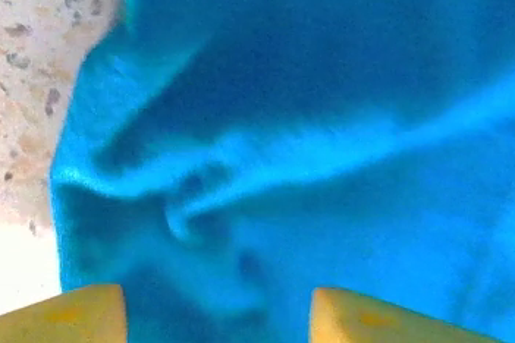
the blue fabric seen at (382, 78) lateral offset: Right 2.9 centimeters.
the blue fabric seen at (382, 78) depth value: 10.2 centimeters.
